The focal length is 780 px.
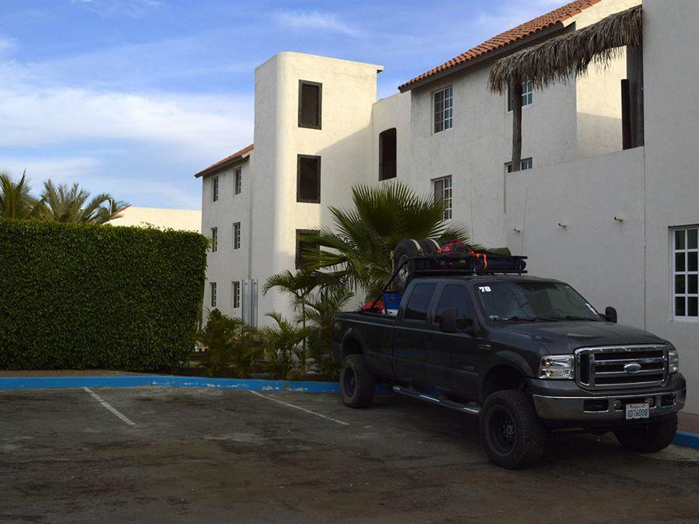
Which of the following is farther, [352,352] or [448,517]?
[352,352]

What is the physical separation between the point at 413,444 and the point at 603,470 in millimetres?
2230

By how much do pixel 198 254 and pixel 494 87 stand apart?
697 centimetres

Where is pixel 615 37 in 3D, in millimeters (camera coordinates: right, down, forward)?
(4286, -3614, 12536)

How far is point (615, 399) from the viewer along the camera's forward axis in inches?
304

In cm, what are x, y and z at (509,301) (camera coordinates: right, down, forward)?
(189, 46, 920)

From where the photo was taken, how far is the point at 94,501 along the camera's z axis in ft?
21.0

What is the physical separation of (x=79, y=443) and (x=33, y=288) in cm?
684

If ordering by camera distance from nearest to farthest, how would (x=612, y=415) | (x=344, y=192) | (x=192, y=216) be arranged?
(x=612, y=415)
(x=344, y=192)
(x=192, y=216)

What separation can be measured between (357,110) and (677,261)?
61.2 feet

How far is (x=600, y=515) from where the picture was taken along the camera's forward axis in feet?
20.8

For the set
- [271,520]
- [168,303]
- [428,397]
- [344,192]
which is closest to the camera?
[271,520]

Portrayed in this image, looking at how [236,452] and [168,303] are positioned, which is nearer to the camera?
[236,452]

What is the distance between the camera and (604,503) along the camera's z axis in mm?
6737

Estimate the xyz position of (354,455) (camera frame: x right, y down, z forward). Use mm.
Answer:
(52, 2119, 8523)

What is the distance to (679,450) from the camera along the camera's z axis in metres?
9.17

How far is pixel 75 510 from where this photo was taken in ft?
20.0

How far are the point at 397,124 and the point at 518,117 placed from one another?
12.1 m

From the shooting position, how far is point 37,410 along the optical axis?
1107cm

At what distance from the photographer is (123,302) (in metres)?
15.6

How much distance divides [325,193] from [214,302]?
9476 millimetres

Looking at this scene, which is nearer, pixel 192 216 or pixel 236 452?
pixel 236 452

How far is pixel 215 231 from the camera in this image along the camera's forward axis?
35.2 metres
